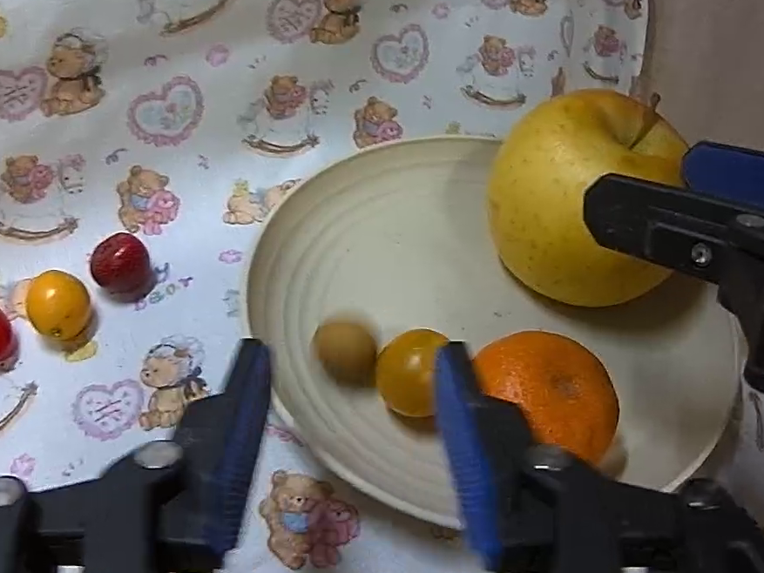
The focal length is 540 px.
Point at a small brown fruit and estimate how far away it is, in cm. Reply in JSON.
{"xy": [347, 352], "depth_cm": 17.3}
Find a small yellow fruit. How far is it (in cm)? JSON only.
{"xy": [409, 372], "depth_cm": 15.8}
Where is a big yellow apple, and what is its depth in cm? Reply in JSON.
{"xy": [569, 202], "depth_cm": 17.2}
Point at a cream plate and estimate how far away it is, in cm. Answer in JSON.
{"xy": [290, 237], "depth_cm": 22.2}
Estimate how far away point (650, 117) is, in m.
0.191
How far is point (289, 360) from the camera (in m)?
0.181
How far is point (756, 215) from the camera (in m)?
0.089
